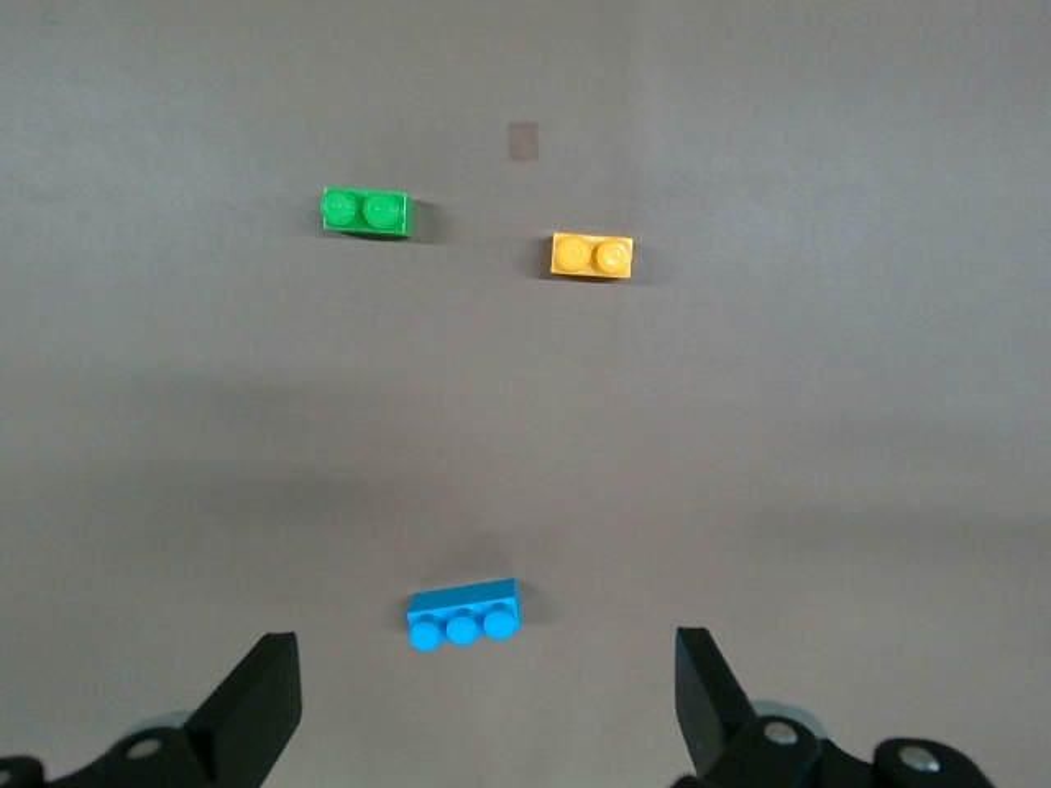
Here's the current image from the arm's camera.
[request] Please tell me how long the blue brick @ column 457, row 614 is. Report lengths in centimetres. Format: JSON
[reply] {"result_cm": 9.6}
